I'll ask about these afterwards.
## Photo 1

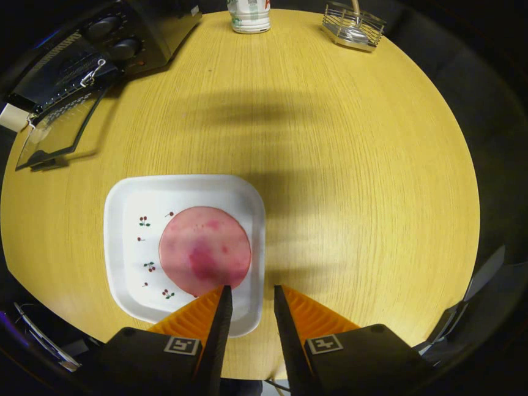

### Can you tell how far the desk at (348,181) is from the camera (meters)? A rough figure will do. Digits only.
0.17

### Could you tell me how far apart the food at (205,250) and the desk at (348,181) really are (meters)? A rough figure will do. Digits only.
0.15

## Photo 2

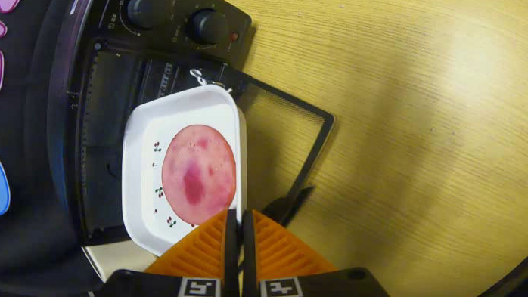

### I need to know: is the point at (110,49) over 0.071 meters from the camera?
Yes.

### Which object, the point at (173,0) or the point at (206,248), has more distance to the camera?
point at (173,0)

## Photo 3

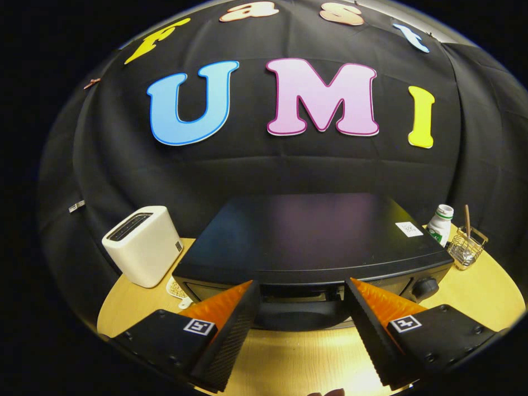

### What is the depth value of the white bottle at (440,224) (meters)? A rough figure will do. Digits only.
0.22

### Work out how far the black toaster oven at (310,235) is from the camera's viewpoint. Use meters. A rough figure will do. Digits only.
0.21

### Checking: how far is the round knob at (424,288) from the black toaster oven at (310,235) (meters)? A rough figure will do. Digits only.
0.16

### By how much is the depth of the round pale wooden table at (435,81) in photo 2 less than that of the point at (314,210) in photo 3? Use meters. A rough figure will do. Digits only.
0.09

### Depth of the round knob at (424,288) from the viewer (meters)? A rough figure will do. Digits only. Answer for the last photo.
0.12

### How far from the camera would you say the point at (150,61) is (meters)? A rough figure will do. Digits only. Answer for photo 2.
0.20

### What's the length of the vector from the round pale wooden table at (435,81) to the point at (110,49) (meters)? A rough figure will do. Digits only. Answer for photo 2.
0.28

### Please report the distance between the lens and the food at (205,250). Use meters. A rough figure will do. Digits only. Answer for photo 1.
0.16

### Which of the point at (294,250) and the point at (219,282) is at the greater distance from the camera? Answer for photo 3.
point at (294,250)

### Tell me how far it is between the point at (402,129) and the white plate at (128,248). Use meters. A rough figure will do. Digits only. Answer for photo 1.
0.33

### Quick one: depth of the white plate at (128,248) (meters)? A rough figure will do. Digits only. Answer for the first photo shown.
0.17

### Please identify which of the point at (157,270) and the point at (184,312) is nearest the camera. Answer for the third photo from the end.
point at (184,312)

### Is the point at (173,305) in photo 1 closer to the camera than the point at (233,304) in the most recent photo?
No.

